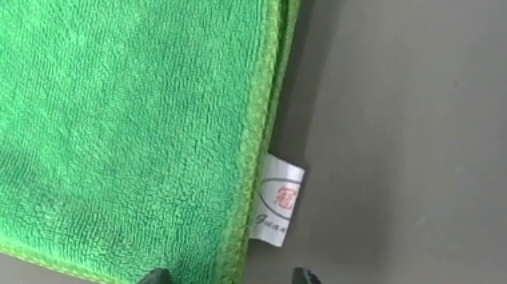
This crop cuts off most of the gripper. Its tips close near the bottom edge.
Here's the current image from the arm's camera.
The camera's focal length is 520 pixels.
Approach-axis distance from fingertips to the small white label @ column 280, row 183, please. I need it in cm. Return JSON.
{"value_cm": 2.6}

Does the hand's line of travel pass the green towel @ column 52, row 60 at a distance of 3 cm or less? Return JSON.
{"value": false}

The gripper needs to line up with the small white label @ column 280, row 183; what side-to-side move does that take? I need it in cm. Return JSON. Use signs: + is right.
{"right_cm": 1.5}

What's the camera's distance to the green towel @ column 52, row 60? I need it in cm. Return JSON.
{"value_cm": 15.7}

